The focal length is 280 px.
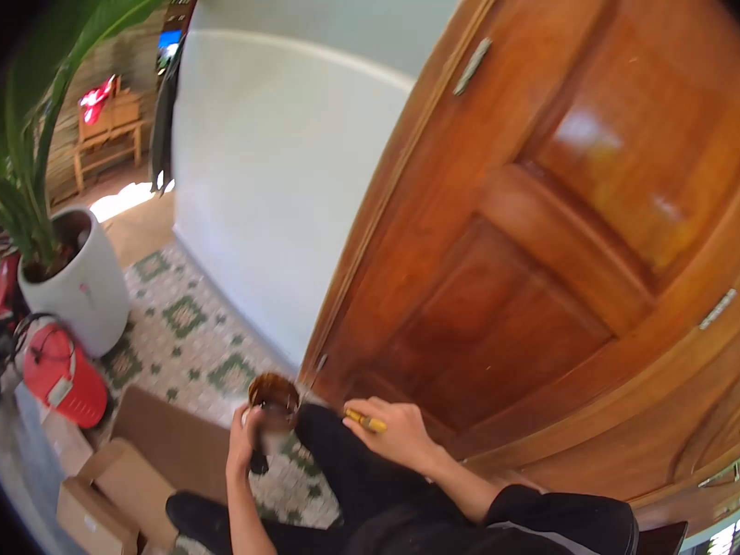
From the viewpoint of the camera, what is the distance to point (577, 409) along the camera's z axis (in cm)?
48.9

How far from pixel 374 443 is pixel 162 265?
1501 mm

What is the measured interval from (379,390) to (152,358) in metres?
0.957

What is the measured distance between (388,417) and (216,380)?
94.9 cm

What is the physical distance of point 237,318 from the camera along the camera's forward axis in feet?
3.959

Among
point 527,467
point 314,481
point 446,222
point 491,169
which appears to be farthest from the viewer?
point 314,481

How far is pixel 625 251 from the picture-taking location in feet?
1.027

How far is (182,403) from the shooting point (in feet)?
2.862

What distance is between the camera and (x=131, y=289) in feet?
3.525

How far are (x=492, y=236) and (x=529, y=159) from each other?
147mm

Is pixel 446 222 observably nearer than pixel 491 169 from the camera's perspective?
No

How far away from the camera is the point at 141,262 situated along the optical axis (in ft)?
3.915

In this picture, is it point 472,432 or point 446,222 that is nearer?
point 446,222

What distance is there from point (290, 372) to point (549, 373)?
994mm

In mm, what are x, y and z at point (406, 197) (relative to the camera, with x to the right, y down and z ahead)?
(65, -144, 496)

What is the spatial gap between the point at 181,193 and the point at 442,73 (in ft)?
3.972

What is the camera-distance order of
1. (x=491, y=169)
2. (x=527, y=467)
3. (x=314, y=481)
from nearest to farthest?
(x=491, y=169) < (x=527, y=467) < (x=314, y=481)

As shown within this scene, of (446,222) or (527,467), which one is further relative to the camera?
(527,467)

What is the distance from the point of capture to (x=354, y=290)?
686 mm

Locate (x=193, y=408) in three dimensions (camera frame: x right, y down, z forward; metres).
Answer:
(-0.709, 0.509, 0.877)

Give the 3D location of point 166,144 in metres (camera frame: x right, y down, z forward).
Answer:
(-0.962, -0.620, 0.960)

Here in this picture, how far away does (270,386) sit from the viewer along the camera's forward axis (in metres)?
0.595

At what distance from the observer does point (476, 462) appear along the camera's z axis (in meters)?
0.750
